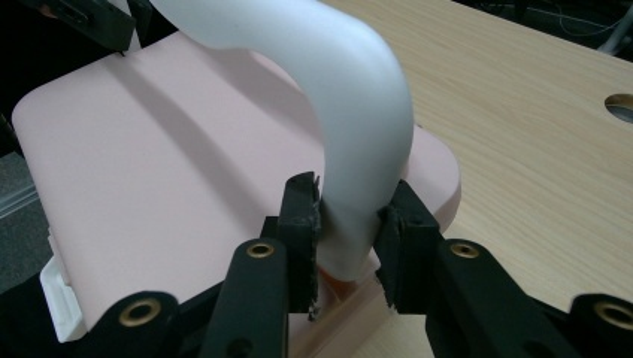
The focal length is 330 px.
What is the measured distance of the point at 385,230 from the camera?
83mm

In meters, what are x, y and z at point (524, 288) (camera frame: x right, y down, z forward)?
(0.159, 0.084, 0.245)

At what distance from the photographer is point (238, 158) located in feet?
0.547

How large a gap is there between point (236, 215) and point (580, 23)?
1982 millimetres

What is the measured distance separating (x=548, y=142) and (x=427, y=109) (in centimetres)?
12.4

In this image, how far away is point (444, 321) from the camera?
0.066m

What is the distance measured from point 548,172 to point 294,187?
31.5 cm

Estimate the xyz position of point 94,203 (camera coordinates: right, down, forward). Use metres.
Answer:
(-0.108, 0.012, 0.157)

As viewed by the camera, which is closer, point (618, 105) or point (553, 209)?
point (553, 209)

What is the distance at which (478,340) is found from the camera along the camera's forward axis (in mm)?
49

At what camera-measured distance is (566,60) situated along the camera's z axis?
402 mm

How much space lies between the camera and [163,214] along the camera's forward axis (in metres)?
0.153

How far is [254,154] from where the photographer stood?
166mm

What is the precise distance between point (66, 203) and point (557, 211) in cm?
35.5

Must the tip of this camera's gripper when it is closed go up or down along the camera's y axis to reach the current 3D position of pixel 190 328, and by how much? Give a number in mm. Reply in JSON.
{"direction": "down", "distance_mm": 21}

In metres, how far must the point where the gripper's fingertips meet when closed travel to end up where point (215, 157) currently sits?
0.089

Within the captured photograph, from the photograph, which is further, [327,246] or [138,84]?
[138,84]

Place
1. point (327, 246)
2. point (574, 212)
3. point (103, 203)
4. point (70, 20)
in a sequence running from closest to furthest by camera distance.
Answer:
point (327, 246)
point (103, 203)
point (70, 20)
point (574, 212)

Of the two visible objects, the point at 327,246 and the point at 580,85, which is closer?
the point at 327,246

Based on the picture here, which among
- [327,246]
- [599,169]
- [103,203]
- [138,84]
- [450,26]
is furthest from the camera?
[450,26]

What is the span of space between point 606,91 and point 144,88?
1.533 feet

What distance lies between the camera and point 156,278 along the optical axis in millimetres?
130

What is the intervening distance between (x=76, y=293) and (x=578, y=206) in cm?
36.3

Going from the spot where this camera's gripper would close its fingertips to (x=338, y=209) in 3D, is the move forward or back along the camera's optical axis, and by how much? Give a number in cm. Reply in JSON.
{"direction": "back", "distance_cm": 2.6}

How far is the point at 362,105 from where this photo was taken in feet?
0.225

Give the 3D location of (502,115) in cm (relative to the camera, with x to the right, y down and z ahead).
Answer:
(20.4, -6.9, 35.4)

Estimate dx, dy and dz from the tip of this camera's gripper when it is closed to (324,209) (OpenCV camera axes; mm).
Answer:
(-6, 2, -24)
